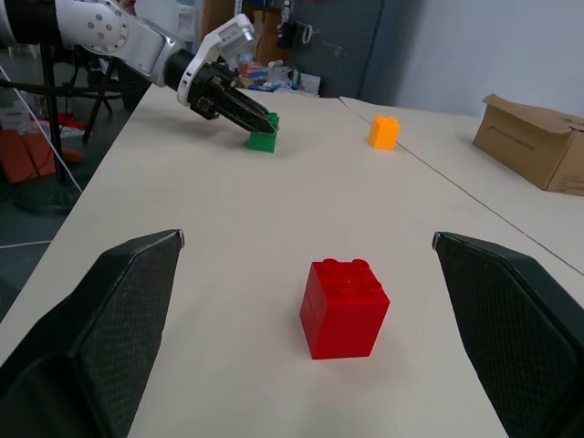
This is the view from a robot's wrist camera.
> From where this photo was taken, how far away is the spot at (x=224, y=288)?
20.6 cm
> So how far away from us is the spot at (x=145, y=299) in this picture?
7.5 cm
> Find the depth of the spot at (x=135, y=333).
7.0 cm
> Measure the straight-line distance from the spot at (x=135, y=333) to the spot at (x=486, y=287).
7.3 cm
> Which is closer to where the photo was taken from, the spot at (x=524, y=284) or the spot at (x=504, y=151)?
The spot at (x=524, y=284)
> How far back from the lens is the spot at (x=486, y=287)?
7.7 cm
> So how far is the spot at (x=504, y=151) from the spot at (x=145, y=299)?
61.2 cm
